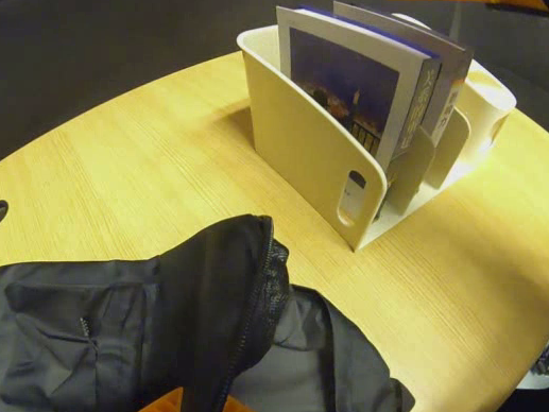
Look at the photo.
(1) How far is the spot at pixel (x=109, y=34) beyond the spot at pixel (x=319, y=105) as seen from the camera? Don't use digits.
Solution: one hundred twenty-eight millimetres
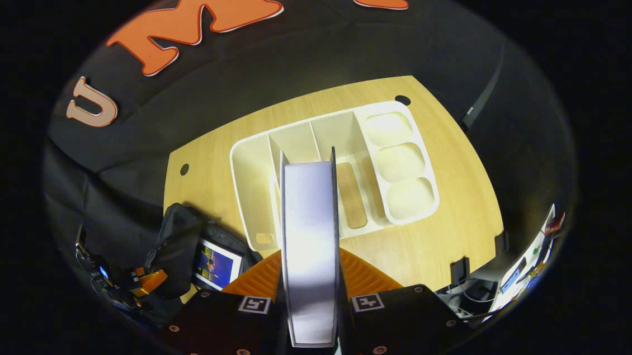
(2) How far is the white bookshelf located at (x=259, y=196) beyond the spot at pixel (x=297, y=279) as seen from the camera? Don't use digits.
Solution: three hundred ten millimetres
